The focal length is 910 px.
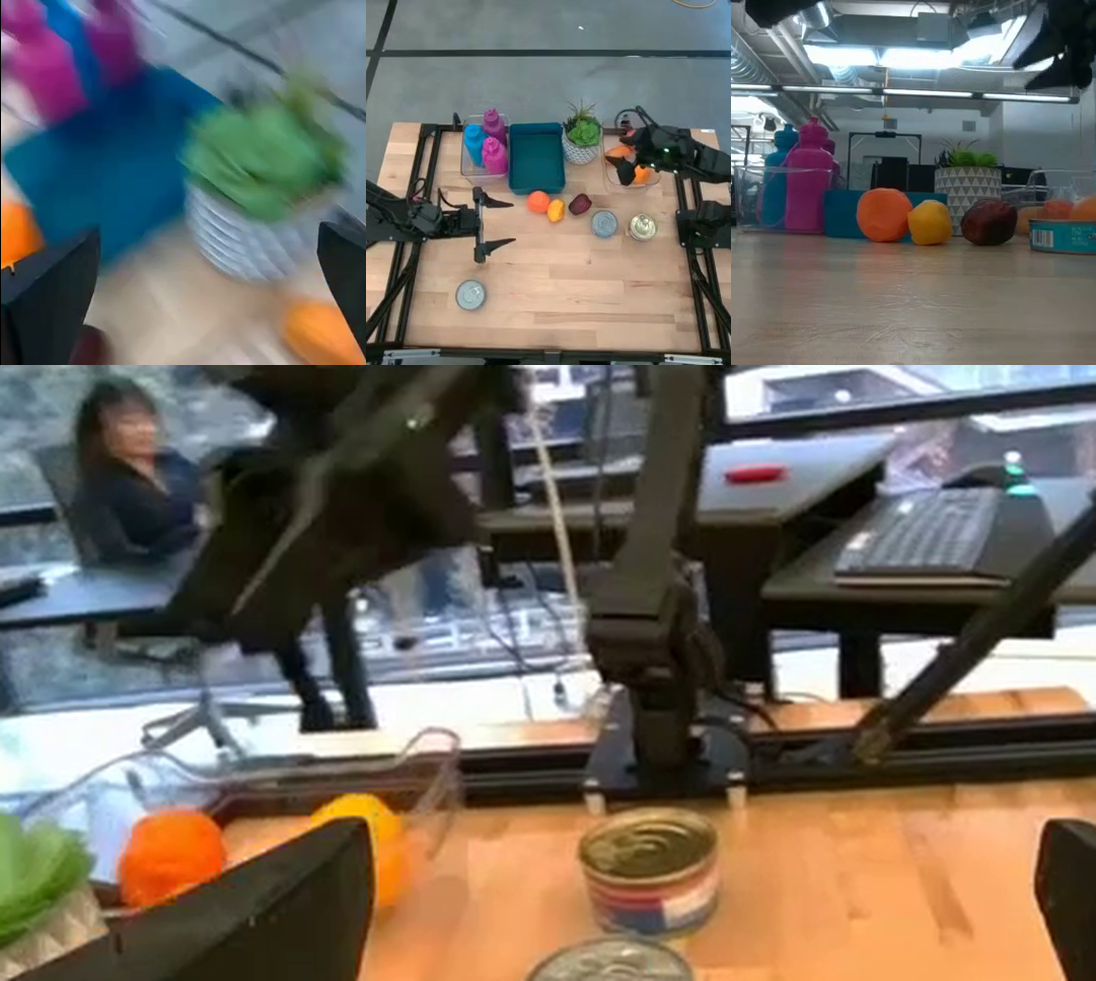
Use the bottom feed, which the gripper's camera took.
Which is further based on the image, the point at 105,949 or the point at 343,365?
the point at 343,365

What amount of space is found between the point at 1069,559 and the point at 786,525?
49.6cm

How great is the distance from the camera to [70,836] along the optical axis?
43.8cm

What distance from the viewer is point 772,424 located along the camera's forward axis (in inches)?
108.42

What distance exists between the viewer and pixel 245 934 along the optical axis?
0.08 metres

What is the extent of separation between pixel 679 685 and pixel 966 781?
0.26 m

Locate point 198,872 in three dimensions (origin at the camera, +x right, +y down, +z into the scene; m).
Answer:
(-0.229, 0.133, 0.609)

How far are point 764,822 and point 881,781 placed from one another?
11.3 cm

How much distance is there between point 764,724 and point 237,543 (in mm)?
545

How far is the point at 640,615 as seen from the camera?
1.989 feet

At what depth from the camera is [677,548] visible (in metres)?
0.62

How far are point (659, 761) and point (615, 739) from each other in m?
0.08

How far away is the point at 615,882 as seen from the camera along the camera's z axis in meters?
0.56

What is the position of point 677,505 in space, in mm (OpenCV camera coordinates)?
(88, -112, 613)

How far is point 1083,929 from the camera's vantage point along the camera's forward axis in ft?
0.30

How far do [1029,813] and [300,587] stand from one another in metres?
0.56

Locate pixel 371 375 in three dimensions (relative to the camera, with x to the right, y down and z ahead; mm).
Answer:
(-80, -136, 426)

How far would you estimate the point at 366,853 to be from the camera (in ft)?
0.35

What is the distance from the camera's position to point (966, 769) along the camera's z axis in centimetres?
71.2
